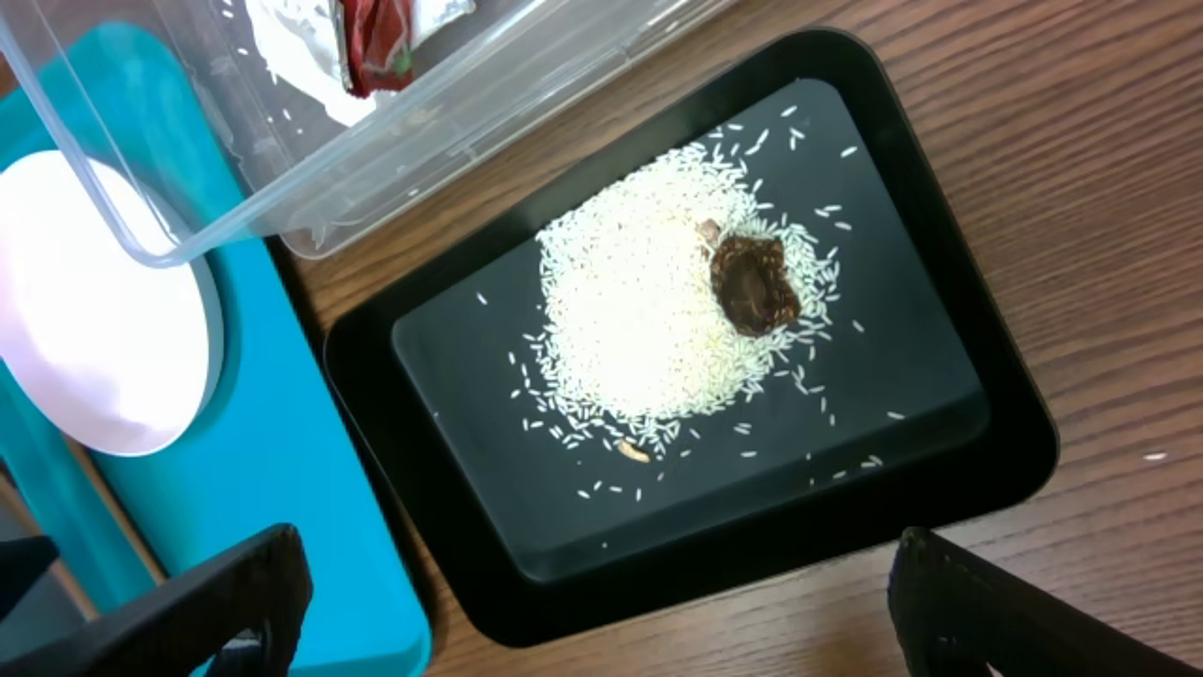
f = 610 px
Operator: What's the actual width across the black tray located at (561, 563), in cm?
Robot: 27.8
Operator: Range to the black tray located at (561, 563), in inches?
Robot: 13.0
